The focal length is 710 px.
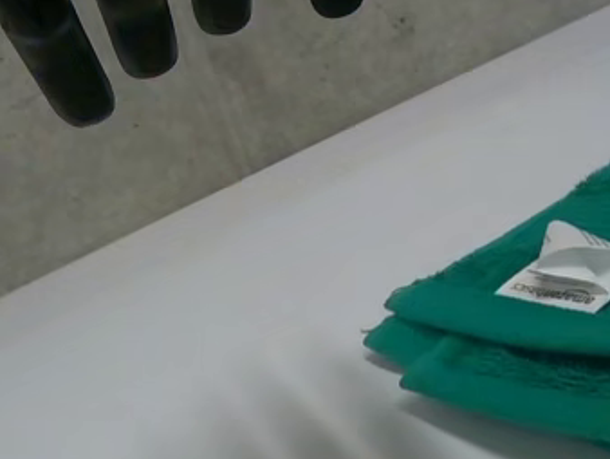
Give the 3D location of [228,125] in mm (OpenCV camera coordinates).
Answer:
(-72, -99, 698)

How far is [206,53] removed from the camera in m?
0.679

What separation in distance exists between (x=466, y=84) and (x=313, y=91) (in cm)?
16.1

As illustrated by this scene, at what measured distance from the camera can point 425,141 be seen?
24.47 inches

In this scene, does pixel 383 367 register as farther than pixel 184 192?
No

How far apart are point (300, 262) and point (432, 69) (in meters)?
0.363

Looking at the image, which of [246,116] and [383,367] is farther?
[246,116]

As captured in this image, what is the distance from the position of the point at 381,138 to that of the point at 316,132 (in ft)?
0.270

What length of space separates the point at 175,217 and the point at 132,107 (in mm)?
106

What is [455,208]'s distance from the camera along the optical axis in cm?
48.5

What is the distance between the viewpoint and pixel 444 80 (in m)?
0.770

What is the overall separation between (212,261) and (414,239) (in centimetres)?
16.5

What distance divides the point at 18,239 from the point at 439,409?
473 millimetres

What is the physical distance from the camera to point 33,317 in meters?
0.571

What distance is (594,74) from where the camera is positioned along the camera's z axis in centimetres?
63.5

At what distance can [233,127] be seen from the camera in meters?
0.699

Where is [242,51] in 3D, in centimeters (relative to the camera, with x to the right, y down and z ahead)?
(-5.7, -16.7, 69.1)

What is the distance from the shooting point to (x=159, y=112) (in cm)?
67.4

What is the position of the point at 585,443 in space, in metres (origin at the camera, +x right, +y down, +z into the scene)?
(0.106, 0.080, 0.254)

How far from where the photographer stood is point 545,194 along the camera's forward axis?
1.514ft
